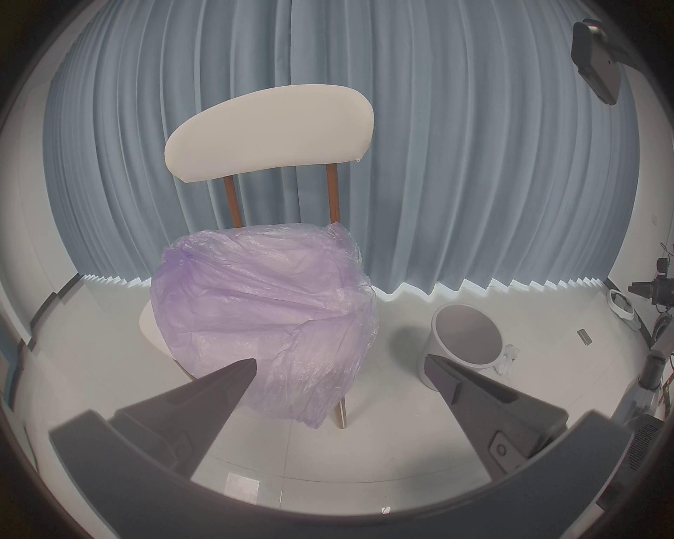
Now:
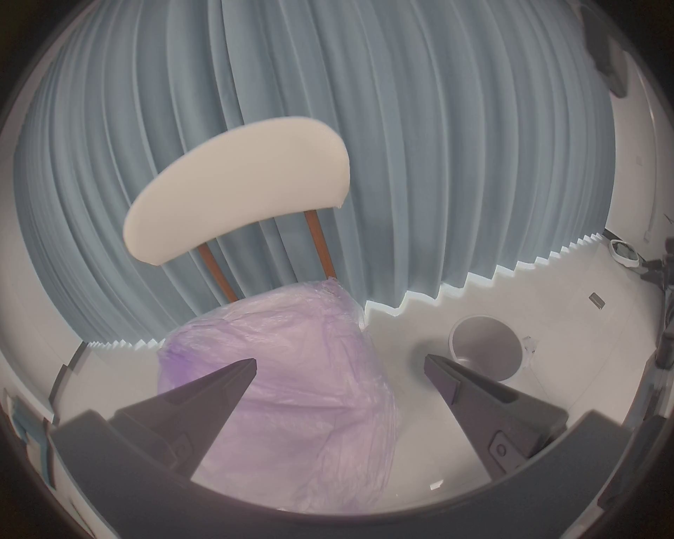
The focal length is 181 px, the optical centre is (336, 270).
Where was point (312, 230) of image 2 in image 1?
[329, 183]
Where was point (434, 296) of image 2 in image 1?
[428, 292]
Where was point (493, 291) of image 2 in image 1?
[485, 301]
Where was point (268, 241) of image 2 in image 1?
[285, 195]
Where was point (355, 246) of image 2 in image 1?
[363, 221]
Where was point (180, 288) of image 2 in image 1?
[191, 226]
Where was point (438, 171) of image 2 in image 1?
[453, 169]
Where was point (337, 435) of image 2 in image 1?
[312, 327]
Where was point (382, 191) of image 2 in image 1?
[398, 174]
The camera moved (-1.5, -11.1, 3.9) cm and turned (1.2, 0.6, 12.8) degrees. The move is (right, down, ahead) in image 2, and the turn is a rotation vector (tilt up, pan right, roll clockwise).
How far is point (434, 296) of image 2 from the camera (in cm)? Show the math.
Same point in image 1: (428, 292)
Lens distortion: too large to triangulate
Estimated depth: about 80.4 cm
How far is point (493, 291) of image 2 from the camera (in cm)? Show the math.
Same point in image 1: (485, 301)
Lens distortion: too large to triangulate
Estimated depth: about 77.4 cm
